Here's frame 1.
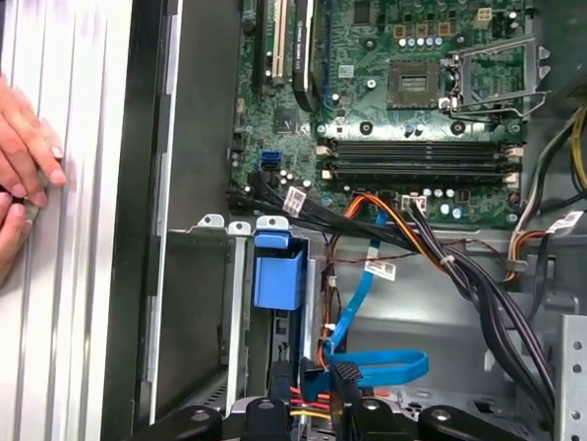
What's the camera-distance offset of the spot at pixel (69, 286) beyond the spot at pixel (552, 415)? 212 mm
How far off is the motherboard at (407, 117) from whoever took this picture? 336 mm
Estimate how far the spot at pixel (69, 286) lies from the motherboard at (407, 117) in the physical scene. 379 mm
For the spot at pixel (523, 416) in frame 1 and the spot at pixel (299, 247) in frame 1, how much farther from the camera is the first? 80 mm
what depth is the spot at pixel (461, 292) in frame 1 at 269 mm
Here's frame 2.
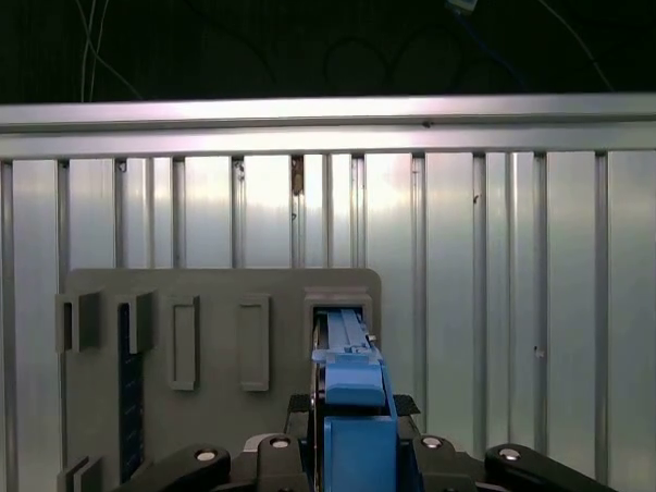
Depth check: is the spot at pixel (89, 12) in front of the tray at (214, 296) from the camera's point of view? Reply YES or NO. NO
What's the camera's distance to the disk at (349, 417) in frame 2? 127 mm
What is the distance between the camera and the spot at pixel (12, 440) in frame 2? 288 mm
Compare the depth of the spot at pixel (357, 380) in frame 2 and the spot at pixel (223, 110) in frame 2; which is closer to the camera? the spot at pixel (357, 380) in frame 2
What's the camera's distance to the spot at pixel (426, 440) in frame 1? 107 mm
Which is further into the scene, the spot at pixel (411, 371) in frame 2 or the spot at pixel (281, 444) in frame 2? the spot at pixel (411, 371) in frame 2
